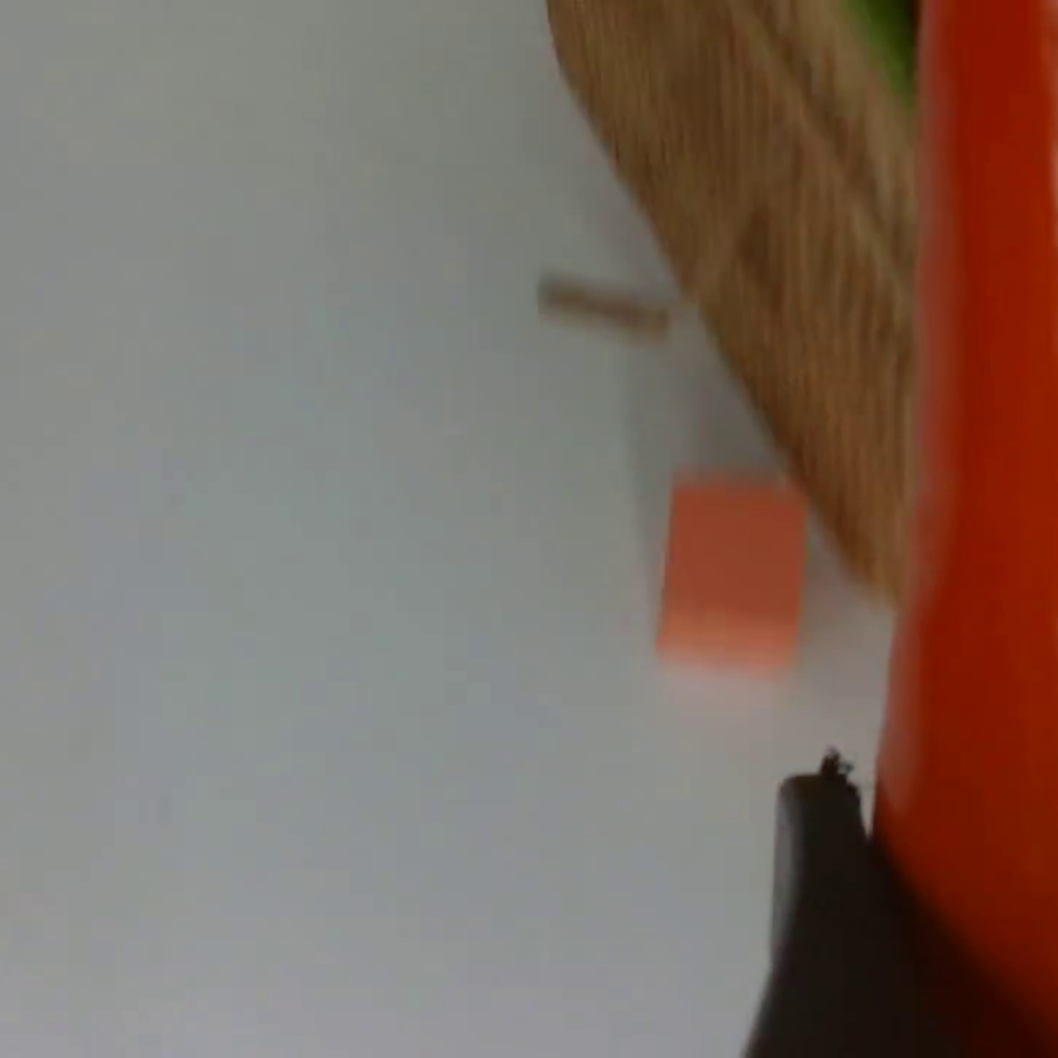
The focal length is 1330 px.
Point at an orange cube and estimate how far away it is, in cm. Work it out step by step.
Position in the image: (736, 516)
Opposite edges: (667, 563), (802, 578)
Apparent size = sqrt((802 - 667)^2 + (578 - 563)^2) = 136 px
Actual size: about 3.4 cm
Distance from the camera = focal length * actual size / apparent size = 1330 * 3.4 / 136 = 33.2 cm
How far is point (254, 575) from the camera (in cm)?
38.2
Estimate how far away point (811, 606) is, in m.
0.37
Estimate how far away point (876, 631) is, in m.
0.36
